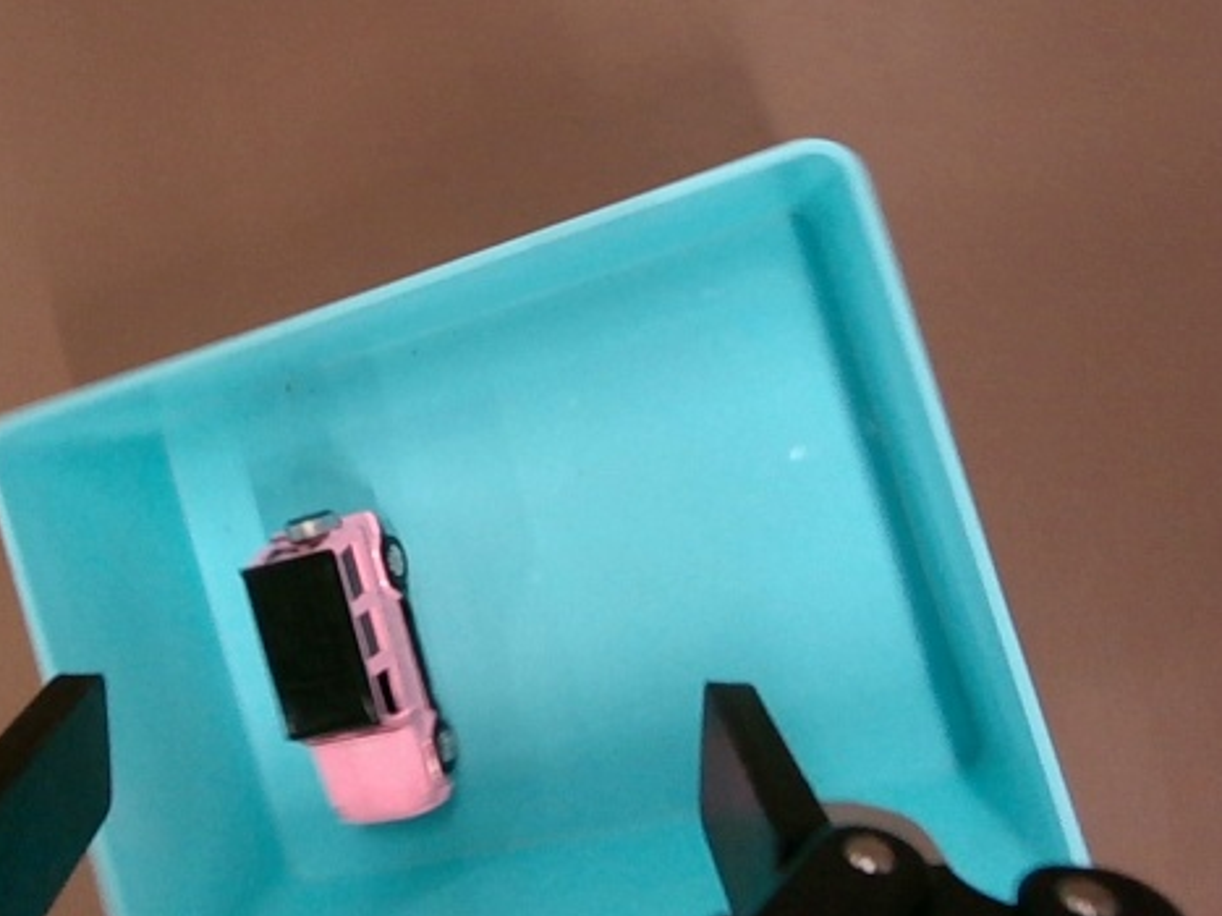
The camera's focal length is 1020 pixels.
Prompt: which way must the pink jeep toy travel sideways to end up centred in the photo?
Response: Right.

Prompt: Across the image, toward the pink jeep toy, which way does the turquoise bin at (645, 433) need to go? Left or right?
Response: Left.

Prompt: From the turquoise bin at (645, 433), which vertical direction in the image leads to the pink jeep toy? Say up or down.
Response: Down.

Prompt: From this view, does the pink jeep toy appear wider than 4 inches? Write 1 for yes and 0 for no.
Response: 0

